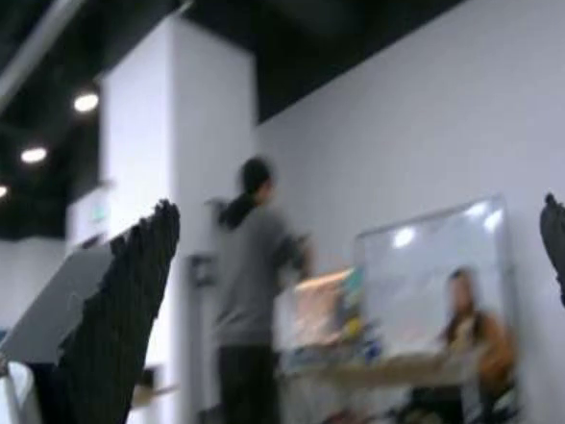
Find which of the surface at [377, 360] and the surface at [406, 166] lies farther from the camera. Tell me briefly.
That's the surface at [406, 166].
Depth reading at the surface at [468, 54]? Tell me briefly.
The depth is 4.17 m.
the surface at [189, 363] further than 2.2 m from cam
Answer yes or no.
Yes.
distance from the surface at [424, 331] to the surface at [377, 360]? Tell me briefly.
Approximately 0.33 m.
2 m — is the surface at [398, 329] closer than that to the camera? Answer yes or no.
No.
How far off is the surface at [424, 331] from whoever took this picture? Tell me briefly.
That's 2.30 m.
